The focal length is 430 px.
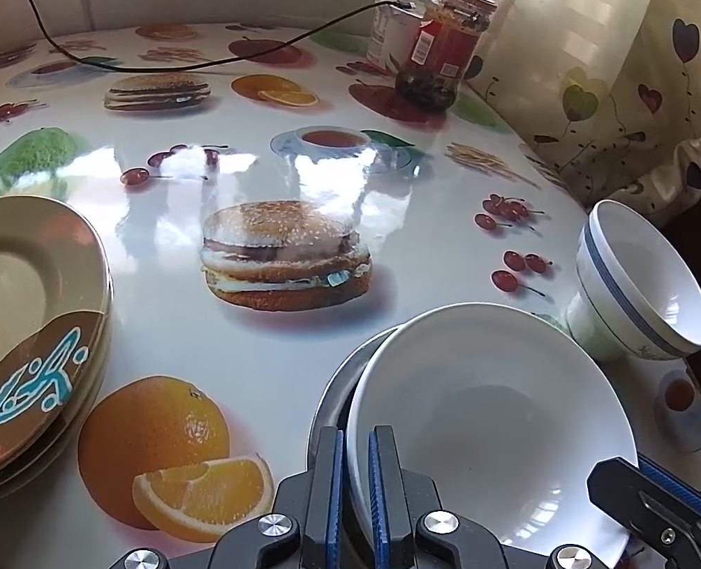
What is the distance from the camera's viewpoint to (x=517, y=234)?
31.0 centimetres

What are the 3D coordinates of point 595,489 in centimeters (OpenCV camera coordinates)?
(8.7, 7.0, 12.0)

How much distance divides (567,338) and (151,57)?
449mm

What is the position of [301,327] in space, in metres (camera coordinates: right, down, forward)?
(-0.024, 0.021, 0.207)

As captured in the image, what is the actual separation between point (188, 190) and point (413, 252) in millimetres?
145

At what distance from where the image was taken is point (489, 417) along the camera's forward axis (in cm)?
15.2

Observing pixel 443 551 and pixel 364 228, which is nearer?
pixel 443 551

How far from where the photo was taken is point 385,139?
34.9cm

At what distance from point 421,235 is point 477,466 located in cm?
16.4

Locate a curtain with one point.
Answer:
[634, 38]

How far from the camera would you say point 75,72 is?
0.325 meters

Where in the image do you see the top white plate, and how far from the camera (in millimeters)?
[487, 415], 152 millimeters

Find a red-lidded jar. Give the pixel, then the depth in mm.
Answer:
(445,45), 363 mm

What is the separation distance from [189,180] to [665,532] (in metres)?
0.296

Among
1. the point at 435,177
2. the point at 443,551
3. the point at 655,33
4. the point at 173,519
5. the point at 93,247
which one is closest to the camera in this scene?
the point at 443,551

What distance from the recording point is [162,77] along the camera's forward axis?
1.124ft

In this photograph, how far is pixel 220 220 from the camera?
23.9 cm

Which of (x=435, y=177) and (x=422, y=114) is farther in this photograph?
(x=422, y=114)

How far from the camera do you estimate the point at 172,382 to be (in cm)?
17.0

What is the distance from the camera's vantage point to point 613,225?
0.245 metres
